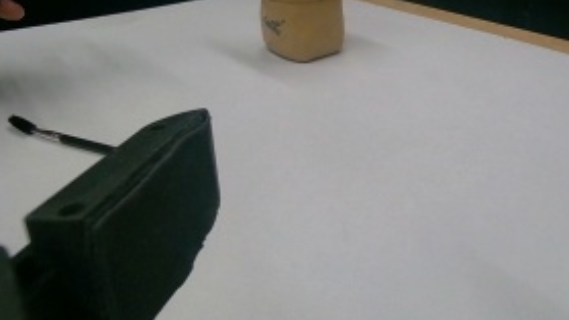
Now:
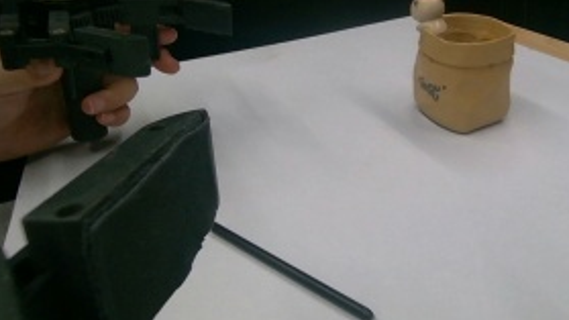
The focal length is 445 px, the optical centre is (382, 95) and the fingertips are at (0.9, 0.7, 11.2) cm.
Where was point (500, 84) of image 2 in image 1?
[331, 17]
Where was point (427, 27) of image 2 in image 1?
out of view
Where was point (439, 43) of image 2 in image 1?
out of view
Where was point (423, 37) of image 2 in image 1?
out of view
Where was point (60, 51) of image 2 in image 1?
out of view
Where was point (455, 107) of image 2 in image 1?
[294, 37]
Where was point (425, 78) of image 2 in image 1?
[268, 17]
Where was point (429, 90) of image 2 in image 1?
[272, 27]
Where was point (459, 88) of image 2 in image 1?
[295, 21]
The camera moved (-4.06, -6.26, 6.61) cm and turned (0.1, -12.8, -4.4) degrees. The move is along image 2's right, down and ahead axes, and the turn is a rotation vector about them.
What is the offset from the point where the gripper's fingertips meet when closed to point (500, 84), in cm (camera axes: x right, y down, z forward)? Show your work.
In image 1: (331, 17)
Lens distortion: small
Without the rotation = (331, 17) rotated by (-0.1, 12.8, 4.4) degrees = (437, 18)
Parallax in y = 18 − 84 = -66 px
Pixels from centre = 18 − 95 = -77 px
Depth = (focal length × move down − pixels from centre × move ahead) / parallax = (445 × (-6.26) − (-77) × 6.61) / (-66) = (-2785.7 − (-508.97)) / (-66) = -2276.73 / (-66) = 34.5 cm
Right of the camera = (x − centre x) × depth / focal length = (500 − 382) × 34.5 / 445 = 9.1 cm
Down from the camera = (y − centre y) × depth / focal length = (84 − 95) × 34.5 / 445 = -0.9 cm
Offset = (right, down, depth) − fingertips = (9.1, -0.9, 34.5) − (0.9, 0.7, 11.2) = (8.2, -1.6, 23.3) cm
Between the fingers? no
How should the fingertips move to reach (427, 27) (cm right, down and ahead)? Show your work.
In image 1: out of view, so can't triangulate
Depth by eye ≈ 35.0 cm
Right of the camera = (x − centre x) × depth / focal length = (427 − 382) × 35.0 / 445 = 3.5 cm
Down from the camera = (y − centre y) × depth / focal length = (27 − 95) × 35.0 / 445 = -5.3 cm
Offset = (right, down, depth) − fingertips = (3.5, -5.3, 35.0) − (0.9, 0.7, 11.2) = (2.6, -6.0, 23.8) cm
Between the fingers? no
